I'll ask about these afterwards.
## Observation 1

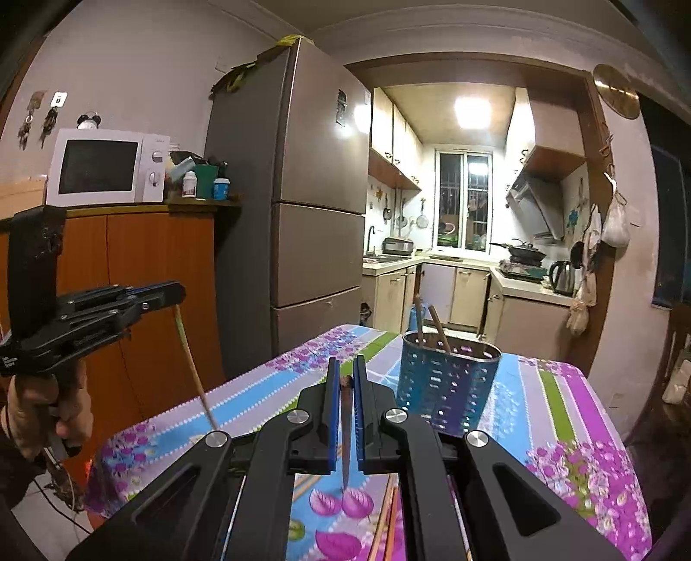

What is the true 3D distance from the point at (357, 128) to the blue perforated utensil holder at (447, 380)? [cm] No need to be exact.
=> 112 cm
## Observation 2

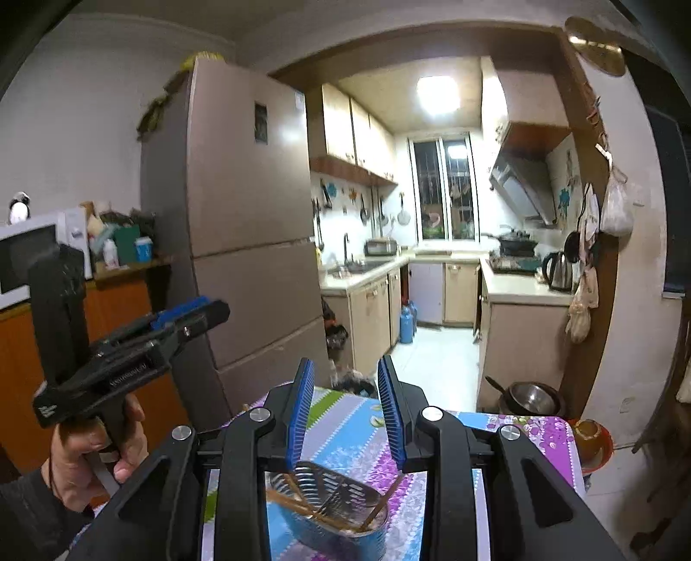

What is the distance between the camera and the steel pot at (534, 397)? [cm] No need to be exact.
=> 105 cm
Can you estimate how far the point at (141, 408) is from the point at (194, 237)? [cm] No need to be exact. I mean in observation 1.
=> 63 cm
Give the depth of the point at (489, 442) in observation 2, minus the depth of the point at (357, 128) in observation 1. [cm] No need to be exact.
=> -98 cm
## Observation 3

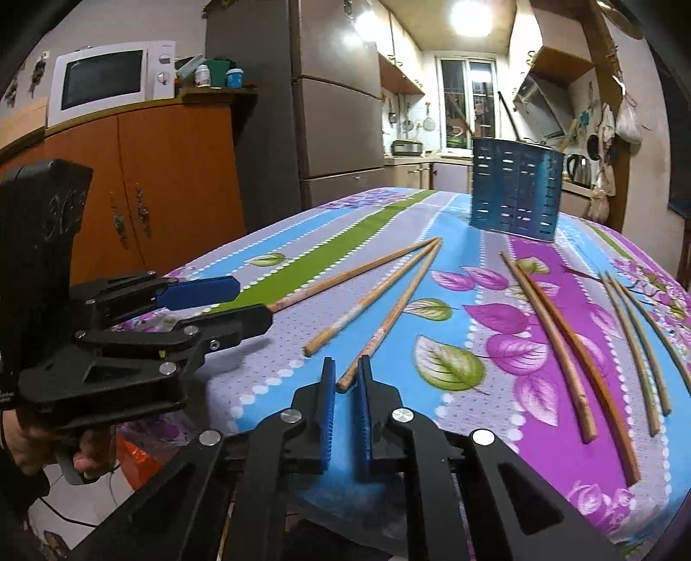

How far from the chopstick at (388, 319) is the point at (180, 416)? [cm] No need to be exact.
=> 14 cm
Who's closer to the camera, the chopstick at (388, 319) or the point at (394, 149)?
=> the chopstick at (388, 319)
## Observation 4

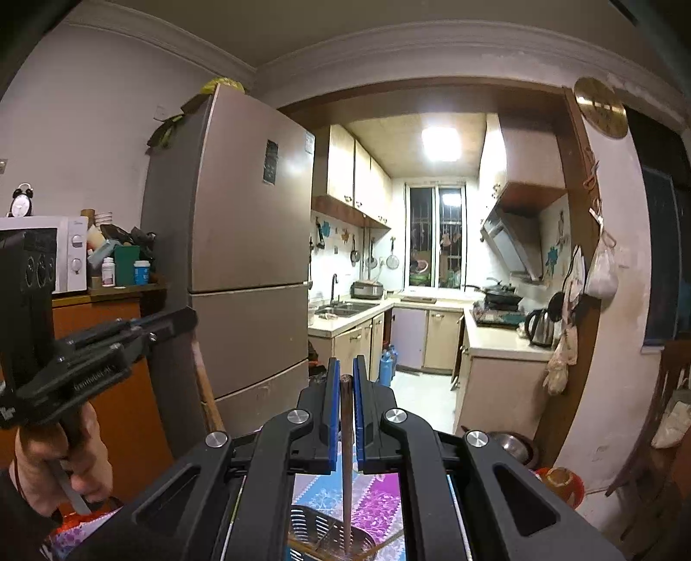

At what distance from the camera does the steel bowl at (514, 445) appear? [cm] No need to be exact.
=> 104 cm
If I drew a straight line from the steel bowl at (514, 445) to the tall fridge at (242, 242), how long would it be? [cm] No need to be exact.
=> 160 cm
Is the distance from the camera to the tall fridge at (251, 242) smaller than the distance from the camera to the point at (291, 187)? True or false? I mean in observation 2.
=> true
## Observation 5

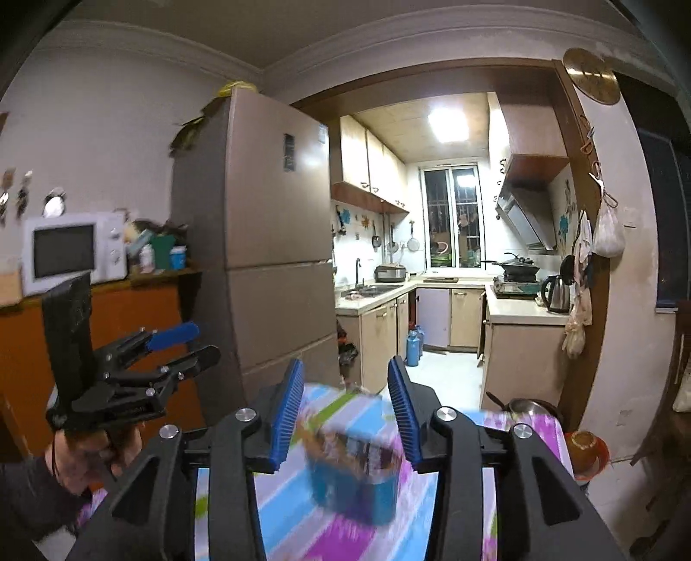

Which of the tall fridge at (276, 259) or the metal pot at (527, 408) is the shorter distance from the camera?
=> the tall fridge
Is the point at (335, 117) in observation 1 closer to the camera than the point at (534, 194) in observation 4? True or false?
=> true
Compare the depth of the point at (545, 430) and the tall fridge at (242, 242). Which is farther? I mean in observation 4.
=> the point at (545, 430)
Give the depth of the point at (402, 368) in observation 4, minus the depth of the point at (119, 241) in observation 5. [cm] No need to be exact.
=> 224 cm
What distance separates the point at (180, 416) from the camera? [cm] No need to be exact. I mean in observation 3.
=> 11 cm
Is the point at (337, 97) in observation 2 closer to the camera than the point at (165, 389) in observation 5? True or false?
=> false
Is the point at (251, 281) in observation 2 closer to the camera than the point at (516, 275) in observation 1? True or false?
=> true
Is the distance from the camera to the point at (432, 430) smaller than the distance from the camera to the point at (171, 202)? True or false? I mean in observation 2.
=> true
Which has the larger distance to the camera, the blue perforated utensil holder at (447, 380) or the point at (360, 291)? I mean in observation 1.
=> the point at (360, 291)
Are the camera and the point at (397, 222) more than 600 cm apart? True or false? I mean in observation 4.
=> false
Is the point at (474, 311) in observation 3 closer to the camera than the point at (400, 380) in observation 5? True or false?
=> false
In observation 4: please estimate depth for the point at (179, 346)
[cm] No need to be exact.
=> 75 cm
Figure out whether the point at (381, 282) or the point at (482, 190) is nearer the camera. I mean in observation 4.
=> the point at (482, 190)
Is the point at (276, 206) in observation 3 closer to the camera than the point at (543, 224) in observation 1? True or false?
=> true
